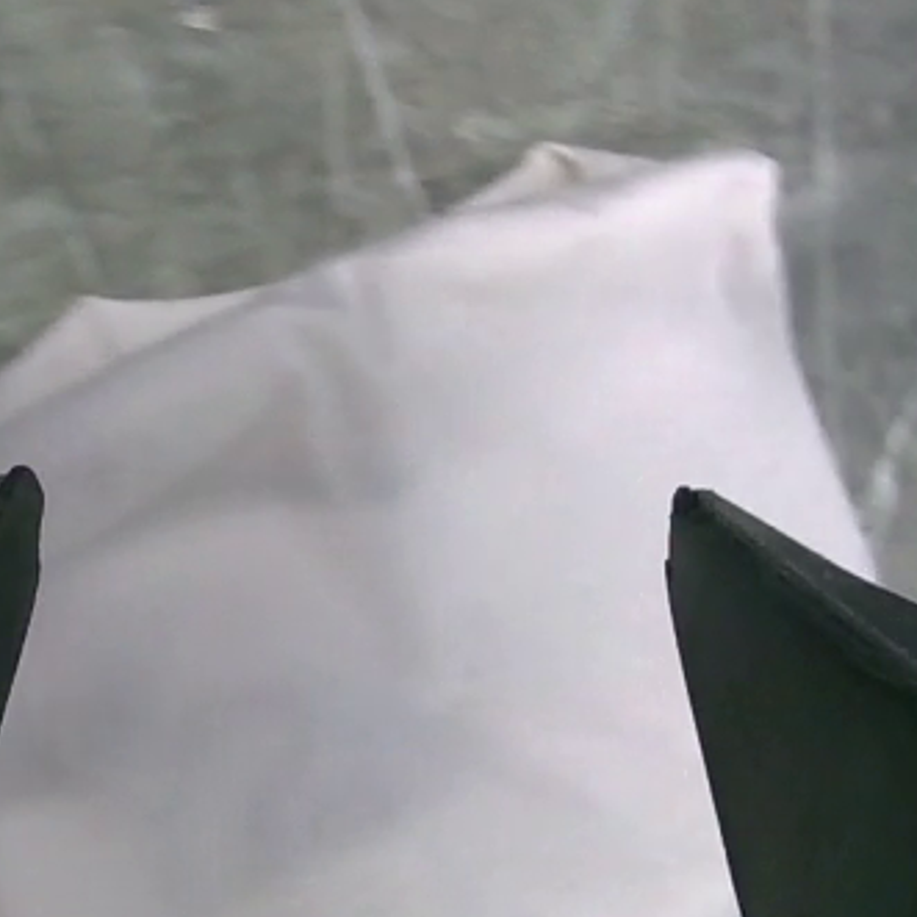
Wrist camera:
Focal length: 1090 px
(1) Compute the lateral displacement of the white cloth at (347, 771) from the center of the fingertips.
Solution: 0.7 cm to the left
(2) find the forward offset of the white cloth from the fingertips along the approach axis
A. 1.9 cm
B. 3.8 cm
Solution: A
